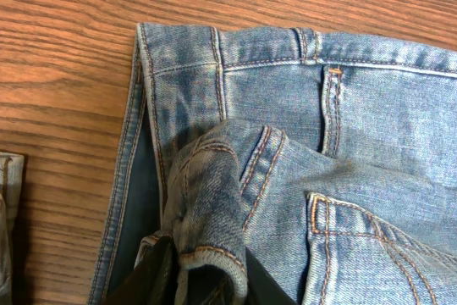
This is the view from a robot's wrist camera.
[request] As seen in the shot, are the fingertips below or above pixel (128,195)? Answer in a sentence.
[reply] The fingertips appear below pixel (128,195) in the shot.
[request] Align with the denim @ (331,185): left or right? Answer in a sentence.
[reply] To center on the denim @ (331,185), the arm must translate right.
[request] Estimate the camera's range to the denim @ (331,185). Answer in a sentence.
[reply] The image puts the denim @ (331,185) at a depth of 0.148 m.
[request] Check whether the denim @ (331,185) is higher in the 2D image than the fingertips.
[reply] Yes.
